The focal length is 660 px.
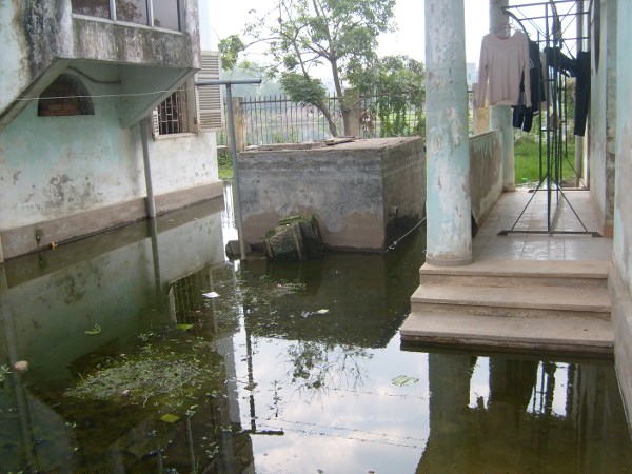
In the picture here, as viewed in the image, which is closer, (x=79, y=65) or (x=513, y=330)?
(x=513, y=330)

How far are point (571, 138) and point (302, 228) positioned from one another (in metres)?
12.4

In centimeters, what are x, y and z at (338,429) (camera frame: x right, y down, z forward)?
(16, 136, 464)

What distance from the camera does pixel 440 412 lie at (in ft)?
15.8

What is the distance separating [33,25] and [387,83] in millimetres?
11248

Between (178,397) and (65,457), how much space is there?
3.47 feet

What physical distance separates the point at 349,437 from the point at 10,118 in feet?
25.0

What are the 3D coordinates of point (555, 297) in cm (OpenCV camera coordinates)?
(219, 55, 600)

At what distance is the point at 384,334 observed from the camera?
6570 mm

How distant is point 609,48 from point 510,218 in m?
2.58

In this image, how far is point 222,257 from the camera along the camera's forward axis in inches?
408

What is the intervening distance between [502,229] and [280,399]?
4.42m

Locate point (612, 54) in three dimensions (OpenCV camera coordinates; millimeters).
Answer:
(3378, -2082, 7484)

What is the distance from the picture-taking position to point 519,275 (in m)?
6.31

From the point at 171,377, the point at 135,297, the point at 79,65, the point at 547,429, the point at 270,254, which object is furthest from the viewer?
the point at 79,65

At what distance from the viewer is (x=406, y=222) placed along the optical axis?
11391mm

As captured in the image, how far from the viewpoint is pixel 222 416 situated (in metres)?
4.91

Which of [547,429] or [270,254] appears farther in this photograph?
[270,254]

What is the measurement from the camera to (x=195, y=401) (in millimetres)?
5168

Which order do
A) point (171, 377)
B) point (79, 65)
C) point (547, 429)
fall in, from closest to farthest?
point (547, 429), point (171, 377), point (79, 65)

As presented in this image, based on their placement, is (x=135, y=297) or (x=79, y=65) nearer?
(x=135, y=297)

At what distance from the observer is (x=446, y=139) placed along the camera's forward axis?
256 inches

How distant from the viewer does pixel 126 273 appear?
374 inches
